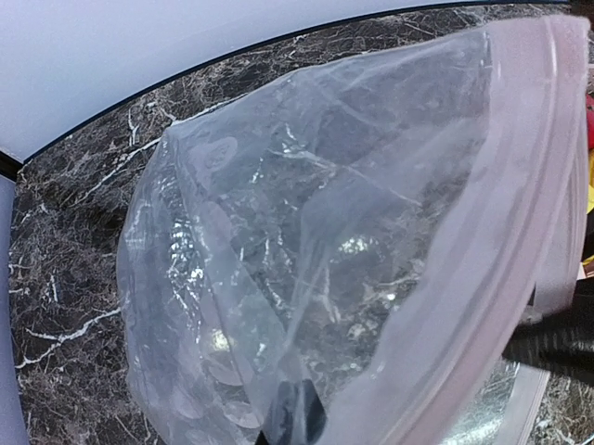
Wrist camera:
From the lens, the point at (402, 122) is about 32 cm away.
From the viewpoint of this photo, the point at (420, 83) is 33 cm away.
The distance from the camera to the point at (423, 221) is 28 cm.
Measured from the camera, the farther of the point at (327, 161) and the point at (50, 139) is the point at (50, 139).
The point at (316, 286) has a depth from the camera of 28 cm.
The distance from the camera to the point at (334, 260) comes out to 29 cm.
Going straight from the point at (402, 122) to the point at (420, 83) covers 7 cm.
